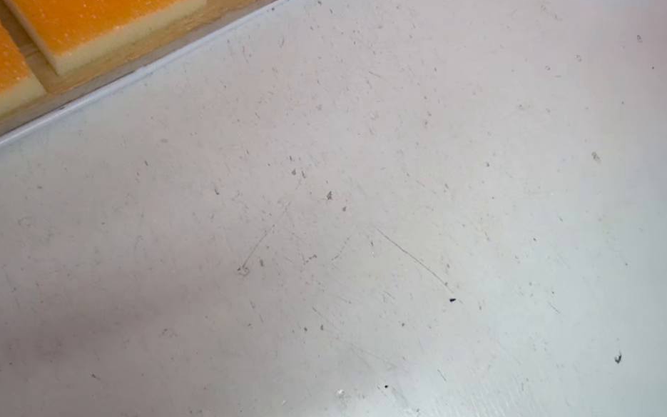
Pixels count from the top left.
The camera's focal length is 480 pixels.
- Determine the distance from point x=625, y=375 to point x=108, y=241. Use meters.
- Approximately 0.288 meters.
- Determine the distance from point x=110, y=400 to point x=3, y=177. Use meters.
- Approximately 0.091 meters.
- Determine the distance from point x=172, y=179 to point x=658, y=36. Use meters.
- Approximately 0.392 meters.
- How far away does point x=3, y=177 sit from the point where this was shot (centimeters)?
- It's 19.2 centimeters away.
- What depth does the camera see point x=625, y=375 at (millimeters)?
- Point x=625, y=375 sits about 274 millimeters away.
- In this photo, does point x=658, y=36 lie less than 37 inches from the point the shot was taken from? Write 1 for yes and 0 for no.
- 1
